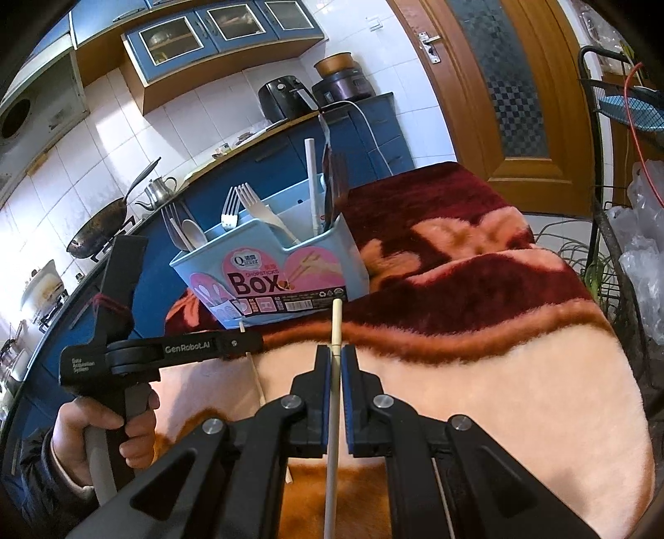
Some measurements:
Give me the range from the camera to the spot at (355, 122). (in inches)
40.2 inches.
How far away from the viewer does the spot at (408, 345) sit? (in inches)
6.6 inches.
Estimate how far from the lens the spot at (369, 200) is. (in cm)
40.3 centimeters.
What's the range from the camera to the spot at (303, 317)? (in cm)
24.4 centimeters.
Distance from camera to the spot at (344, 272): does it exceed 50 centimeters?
No.
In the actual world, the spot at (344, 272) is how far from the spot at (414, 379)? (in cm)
11.0 centimeters.
